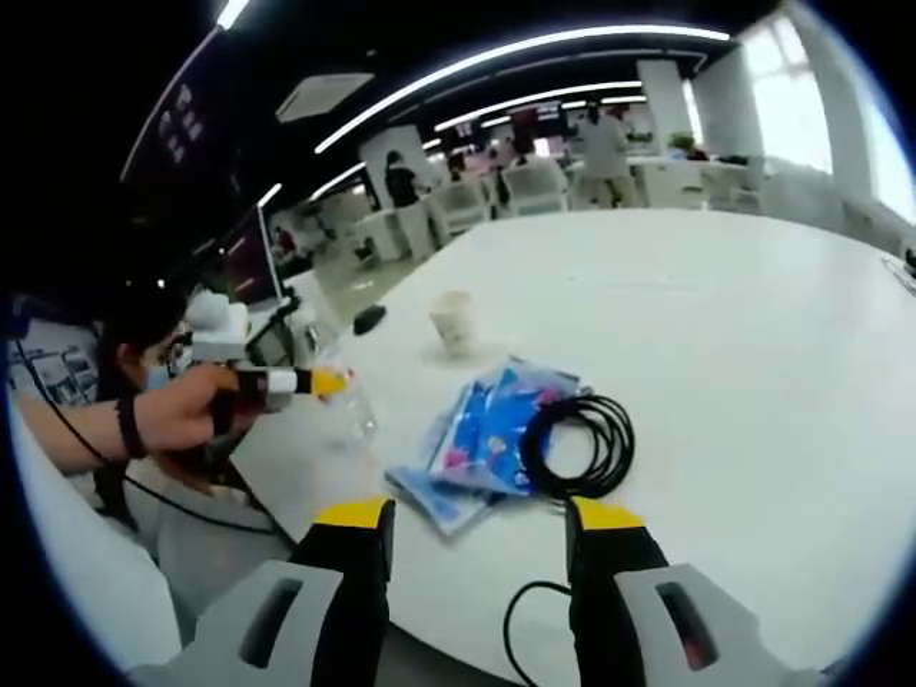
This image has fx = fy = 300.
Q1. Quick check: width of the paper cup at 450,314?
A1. About 5.3cm across.

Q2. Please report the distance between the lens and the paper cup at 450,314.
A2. Roughly 40.9cm.

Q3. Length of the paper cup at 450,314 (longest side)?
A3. I'd say 9.8cm.

